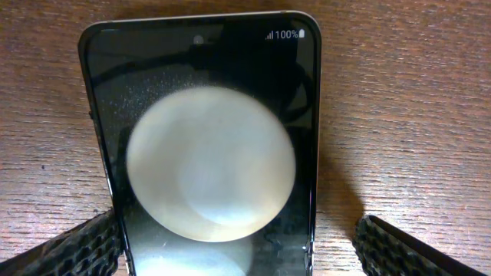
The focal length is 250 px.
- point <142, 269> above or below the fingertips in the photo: below
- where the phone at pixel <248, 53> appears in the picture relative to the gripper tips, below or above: above
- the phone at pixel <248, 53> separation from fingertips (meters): 0.063
